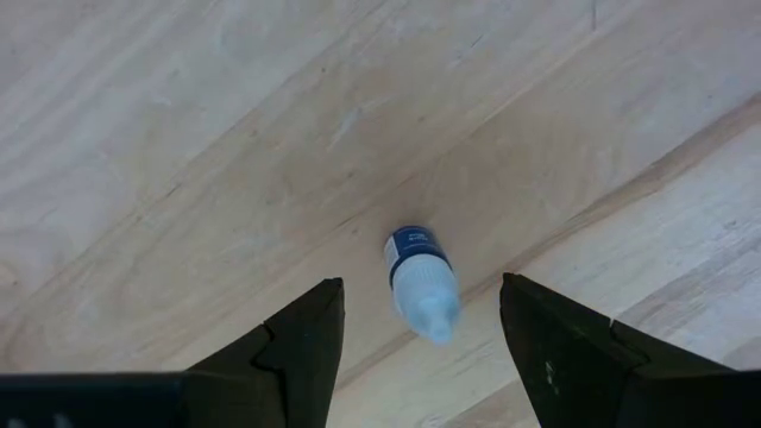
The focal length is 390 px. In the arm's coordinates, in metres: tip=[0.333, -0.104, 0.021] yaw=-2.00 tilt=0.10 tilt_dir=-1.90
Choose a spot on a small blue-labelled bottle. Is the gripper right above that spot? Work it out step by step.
Small blue-labelled bottle: pixel (421, 282)
Where the gripper would land: (419, 285)
Gap right in the image ≈ 0.000 m
Gap up in the image ≈ 0.005 m
Image right, in the arm's axes = (cos(yaw), sin(yaw)) = (cos(-2.00), sin(-2.00)) = (-0.416, -0.909)
Image up, in the arm's axes = (-sin(yaw), cos(yaw)) = (0.909, -0.416)
Move = gap right * image right + gap up * image up = 0.000 * (-0.416, -0.909) + 0.005 * (0.909, -0.416) = (0.005, -0.002) m
Target = tip + move = (0.333, -0.104) + (0.005, -0.002) = (0.338, -0.106) m
Distance to move = sqrt(0.005^2 + (-0.002)^2) = 0.005 m
Lined up (within 0.02 m)? 0.005 < 0.02, so yes
